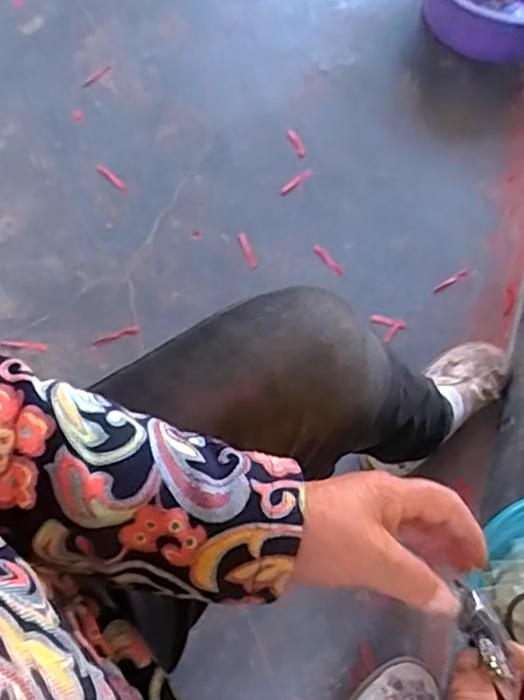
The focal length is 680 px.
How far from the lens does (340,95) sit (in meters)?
1.109

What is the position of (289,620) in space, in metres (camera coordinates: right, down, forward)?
(0.034, 0.325, 0.779)

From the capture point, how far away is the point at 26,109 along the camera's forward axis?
106.6 centimetres

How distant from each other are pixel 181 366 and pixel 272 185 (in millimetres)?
639

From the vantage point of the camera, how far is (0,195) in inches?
39.79

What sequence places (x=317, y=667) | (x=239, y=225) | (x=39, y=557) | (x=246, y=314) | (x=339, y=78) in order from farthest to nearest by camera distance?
1. (x=339, y=78)
2. (x=239, y=225)
3. (x=317, y=667)
4. (x=246, y=314)
5. (x=39, y=557)

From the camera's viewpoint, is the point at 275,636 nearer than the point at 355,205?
Yes

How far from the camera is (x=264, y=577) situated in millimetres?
319

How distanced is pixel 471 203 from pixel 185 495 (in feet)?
2.845

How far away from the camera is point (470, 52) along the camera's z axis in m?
1.162

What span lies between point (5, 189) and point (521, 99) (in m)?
0.817

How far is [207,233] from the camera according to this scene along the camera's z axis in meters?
0.991

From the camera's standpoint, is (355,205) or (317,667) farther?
(355,205)

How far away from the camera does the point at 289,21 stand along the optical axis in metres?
1.176

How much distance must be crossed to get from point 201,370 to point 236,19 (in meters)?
0.907

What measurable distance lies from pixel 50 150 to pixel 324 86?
43.5 centimetres

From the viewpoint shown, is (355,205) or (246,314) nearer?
(246,314)

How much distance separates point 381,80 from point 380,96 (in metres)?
0.033

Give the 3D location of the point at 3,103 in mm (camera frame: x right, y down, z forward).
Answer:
(-391, -367, 1069)

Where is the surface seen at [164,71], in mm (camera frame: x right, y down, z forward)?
(-152, -427, 1108)

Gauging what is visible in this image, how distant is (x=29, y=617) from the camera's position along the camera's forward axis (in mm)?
222

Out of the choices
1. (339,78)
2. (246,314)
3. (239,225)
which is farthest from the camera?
(339,78)

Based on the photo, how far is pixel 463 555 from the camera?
0.369 m
